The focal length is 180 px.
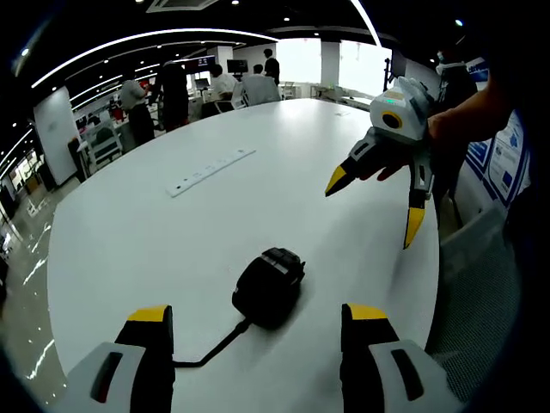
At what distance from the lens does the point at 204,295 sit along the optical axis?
0.743 ft

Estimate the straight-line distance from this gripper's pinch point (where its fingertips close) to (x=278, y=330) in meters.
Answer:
0.11

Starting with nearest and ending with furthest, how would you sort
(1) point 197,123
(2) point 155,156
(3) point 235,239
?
(3) point 235,239, (2) point 155,156, (1) point 197,123

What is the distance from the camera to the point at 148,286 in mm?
230

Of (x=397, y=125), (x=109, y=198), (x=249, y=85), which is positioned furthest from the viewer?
(x=249, y=85)

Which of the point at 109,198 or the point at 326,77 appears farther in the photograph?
the point at 326,77

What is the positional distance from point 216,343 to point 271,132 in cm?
69.2

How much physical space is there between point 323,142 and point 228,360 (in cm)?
67.6

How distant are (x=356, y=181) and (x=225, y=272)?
373mm

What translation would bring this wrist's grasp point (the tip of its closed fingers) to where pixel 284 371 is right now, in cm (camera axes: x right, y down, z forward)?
(1.8, 11.8, 3.9)

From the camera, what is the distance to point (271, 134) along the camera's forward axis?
65.4cm

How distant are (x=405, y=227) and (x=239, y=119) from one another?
0.87 metres

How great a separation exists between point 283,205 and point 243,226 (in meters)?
0.09

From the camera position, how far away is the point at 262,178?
1.395 ft

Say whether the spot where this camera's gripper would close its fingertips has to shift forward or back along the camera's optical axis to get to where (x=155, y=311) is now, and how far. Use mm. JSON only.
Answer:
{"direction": "back", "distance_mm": 35}

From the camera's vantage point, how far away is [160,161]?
1.760ft

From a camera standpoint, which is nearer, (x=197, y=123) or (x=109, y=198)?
(x=109, y=198)

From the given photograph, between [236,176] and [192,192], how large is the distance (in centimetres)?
11.4

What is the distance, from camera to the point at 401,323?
0.17 m

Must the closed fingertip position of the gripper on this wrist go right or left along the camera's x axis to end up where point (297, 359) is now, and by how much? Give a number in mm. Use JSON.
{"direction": "right", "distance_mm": 35}

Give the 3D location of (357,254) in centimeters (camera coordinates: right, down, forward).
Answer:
(15.2, 6.0, 26.8)

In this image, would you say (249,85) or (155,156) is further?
(249,85)

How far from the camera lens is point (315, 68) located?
3.92 meters

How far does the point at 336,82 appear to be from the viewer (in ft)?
12.65

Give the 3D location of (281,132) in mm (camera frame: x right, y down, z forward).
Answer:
(66, -340, 675)

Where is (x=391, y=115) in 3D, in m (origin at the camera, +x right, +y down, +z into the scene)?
(0.144, -0.115, 0.147)

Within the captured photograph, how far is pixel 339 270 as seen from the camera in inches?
9.84
